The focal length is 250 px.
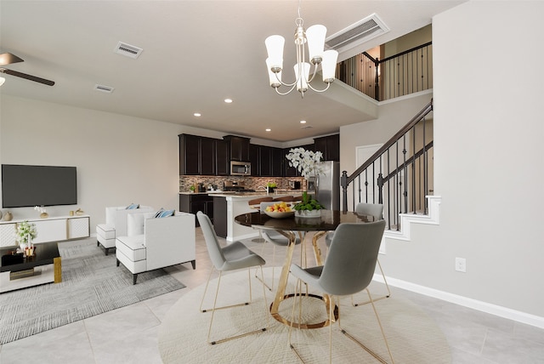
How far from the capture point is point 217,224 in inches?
220

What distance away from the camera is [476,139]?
2381mm

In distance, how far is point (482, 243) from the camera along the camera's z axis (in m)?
2.34

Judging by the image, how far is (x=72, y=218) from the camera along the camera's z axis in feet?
16.5

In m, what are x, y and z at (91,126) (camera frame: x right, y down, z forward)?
(-3.96, -1.22, 5.51)

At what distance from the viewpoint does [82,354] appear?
176 cm

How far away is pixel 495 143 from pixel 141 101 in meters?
5.46

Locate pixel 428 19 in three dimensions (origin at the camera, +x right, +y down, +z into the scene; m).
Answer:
(1.64, -1.71, 2.64)

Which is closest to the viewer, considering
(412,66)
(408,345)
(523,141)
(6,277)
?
(408,345)

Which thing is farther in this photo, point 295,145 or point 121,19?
point 295,145

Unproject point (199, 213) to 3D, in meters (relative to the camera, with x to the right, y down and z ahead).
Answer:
(-0.61, 0.27, 2.12)

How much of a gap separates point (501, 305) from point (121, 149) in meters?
6.95

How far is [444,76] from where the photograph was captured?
2570 mm

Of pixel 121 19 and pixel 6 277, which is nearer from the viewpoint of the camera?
pixel 121 19

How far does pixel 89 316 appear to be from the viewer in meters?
2.26

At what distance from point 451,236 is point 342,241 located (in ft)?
5.71

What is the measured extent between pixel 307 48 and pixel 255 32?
2.36 feet

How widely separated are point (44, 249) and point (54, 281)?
566 mm

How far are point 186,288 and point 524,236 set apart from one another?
3.28 meters

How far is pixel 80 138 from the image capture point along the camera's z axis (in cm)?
539

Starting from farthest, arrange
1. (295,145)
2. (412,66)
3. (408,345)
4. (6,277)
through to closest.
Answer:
(295,145), (412,66), (6,277), (408,345)

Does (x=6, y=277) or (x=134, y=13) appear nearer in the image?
(x=134, y=13)

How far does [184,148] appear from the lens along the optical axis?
265 inches
